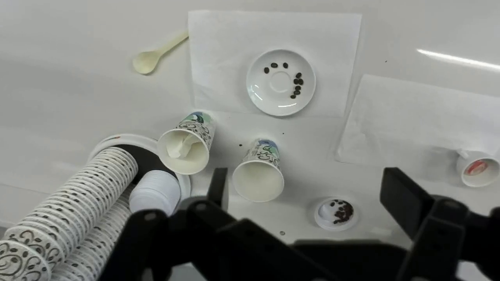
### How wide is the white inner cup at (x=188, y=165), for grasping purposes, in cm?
roughly 8.7 cm

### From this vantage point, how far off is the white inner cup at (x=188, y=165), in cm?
Somewhere near 50.8 cm.

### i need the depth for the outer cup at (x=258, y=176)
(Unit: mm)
511 mm from the camera.

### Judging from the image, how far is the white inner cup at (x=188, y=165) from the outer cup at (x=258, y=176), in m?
~0.125 m

